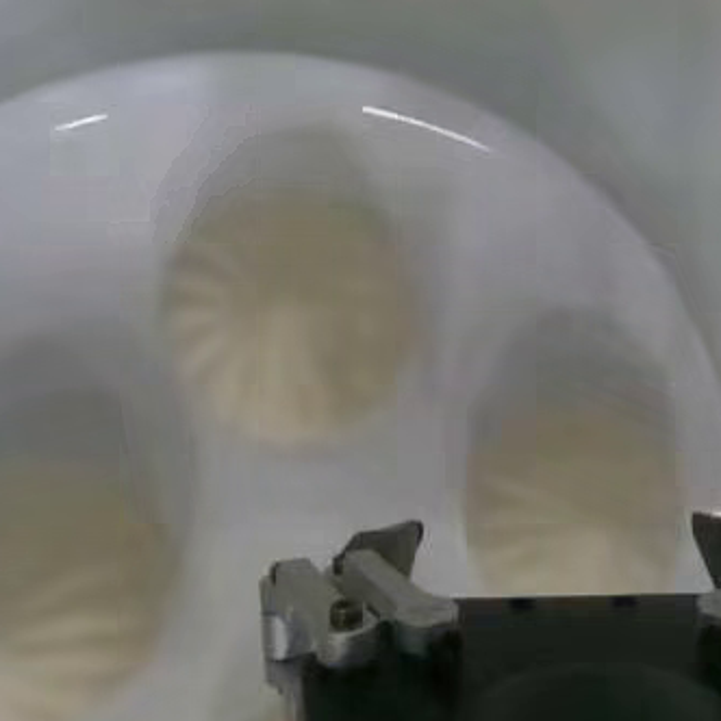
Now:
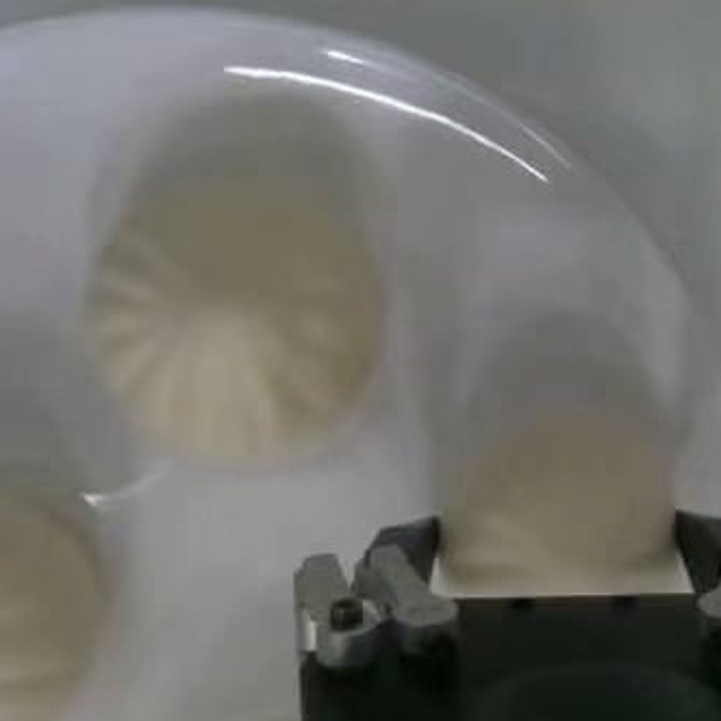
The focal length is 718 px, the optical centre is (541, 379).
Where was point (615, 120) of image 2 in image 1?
[610, 140]
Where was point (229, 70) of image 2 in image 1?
[278, 102]
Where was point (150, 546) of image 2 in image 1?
[209, 523]
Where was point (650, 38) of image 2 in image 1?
[638, 68]
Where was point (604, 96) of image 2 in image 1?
[599, 119]
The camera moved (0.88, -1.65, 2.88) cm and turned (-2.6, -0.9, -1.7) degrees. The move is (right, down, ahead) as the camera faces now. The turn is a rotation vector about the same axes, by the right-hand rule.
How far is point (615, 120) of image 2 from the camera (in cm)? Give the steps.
Same point in image 1: (610, 140)
Lens distortion: small
With the camera's turn undone = (610, 140) rotated by (2.6, 0.9, 1.7) degrees = (630, 105)
Disparity in x = 630 - 615 = 15 px
Pixels from centre = 630 - 541 = 89 px
Depth = (focal length * move right - pixels from centre * move ahead) / disparity = (718 * 0.88 - 89 * 2.88) / 15 = (631.84 - 256.32) / 15 = 375.52 / 15 = 25.0 cm
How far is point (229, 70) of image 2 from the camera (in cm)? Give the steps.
Same point in image 1: (278, 102)
Lens distortion: small
With the camera's turn undone = (278, 102) rotated by (2.6, 0.9, 1.7) degrees = (295, 58)
Disparity in x = 295 - 229 = 66 px
Pixels from centre = 295 - 541 = -246 px
Depth = (focal length * move right - pixels from centre * move ahead) / disparity = (718 * 0.88 - (-246) * 2.88) / 66 = (631.84 - (-708.48)) / 66 = 1340.32 / 66 = 20.3 cm
